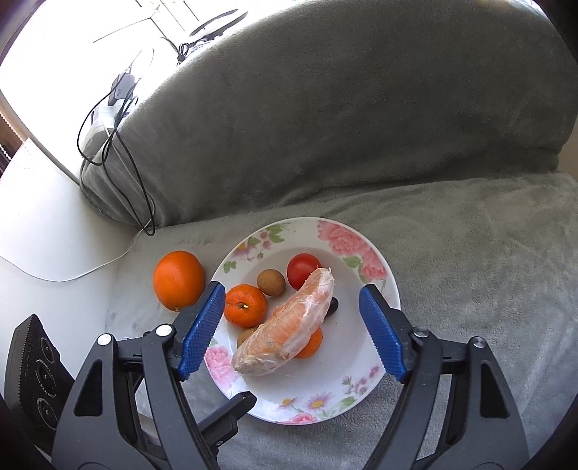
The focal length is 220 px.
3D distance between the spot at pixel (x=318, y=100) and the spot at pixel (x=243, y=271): 17.4 cm
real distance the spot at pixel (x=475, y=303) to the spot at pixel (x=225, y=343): 22.0 cm
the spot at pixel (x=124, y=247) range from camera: 42.4 cm
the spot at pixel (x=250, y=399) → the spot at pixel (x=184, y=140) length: 24.9 cm
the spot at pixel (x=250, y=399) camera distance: 10.0 cm
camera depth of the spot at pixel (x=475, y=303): 12.3 cm
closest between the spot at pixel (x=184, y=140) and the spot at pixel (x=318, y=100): The spot at pixel (x=318, y=100)
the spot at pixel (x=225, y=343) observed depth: 18.3 cm
